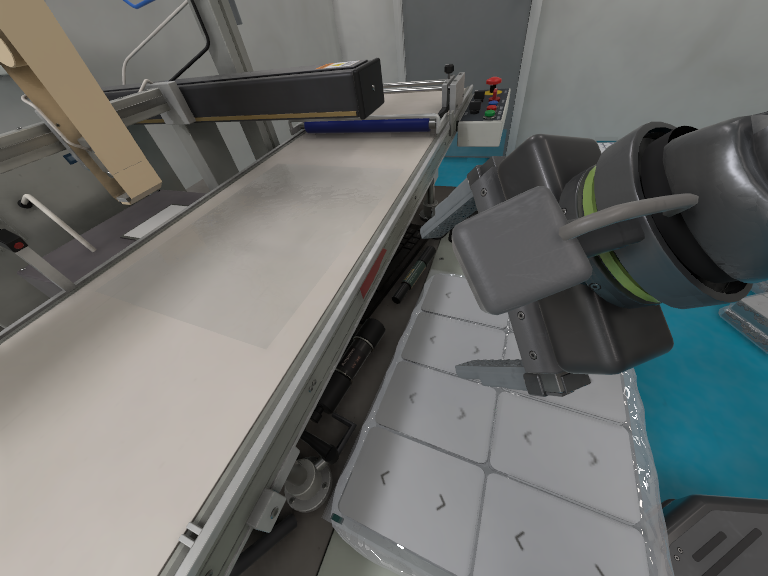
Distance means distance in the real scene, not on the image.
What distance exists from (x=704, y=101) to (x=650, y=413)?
2120 mm

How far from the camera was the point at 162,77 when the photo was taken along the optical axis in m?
1.17

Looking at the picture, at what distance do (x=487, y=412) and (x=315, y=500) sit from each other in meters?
0.20

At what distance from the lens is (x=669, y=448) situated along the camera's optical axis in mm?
841

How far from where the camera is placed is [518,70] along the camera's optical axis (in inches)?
75.08

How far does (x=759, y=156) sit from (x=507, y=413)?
1.004 ft

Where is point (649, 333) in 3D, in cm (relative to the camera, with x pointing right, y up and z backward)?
(11.4, -2.0, -12.4)

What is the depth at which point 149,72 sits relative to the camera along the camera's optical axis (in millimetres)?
1128

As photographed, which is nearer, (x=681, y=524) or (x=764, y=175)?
(x=764, y=175)

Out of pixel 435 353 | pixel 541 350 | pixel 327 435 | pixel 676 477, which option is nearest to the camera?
pixel 541 350

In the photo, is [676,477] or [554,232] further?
[676,477]

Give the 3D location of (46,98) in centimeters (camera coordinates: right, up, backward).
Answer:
(-44.4, 24.9, -38.0)

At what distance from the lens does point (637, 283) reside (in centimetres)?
10.4

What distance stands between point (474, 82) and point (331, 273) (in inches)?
91.80

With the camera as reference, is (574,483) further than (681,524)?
No

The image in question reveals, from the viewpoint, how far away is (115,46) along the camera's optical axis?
1022mm

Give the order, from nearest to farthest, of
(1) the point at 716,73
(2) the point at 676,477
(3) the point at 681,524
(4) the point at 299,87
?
(4) the point at 299,87
(3) the point at 681,524
(2) the point at 676,477
(1) the point at 716,73

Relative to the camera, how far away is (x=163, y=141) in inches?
47.74

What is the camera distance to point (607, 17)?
1.69m

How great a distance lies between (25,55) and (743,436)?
1.69 meters

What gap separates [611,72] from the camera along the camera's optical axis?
184.0 cm

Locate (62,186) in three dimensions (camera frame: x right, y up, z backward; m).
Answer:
(-0.633, 0.200, -0.568)

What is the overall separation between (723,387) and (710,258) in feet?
4.45
